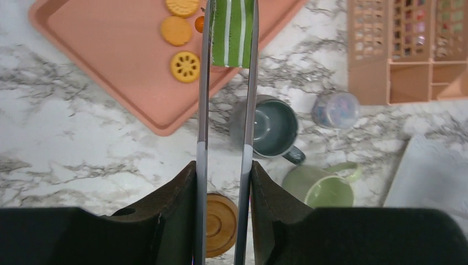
Answer left or right: which side of the hand is the yellow cookie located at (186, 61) on in the photo?
=> Left
If the gripper moves right, does it get farther from the peach tray located at (102, 31)?
=> Yes
The peach tray located at (102, 31) stays put; if you carried the green striped cake slice there, would you move it right or left across the image?
=> Left
Is the peach tray located at (102, 31) a place that the green striped cake slice reaches by moving closer to the camera or farther from the camera?
=> Farther
i need to know: does the green striped cake slice go farther from the camera or closer to the camera when it's moved to the yellow cookie?
=> Farther
